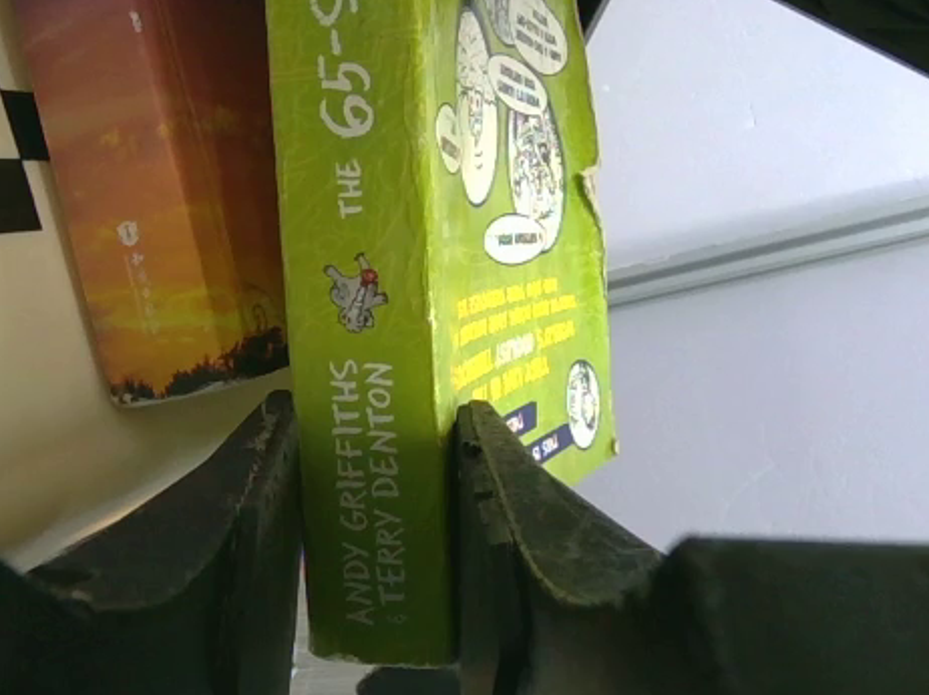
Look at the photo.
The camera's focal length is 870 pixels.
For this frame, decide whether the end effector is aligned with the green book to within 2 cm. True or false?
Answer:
false
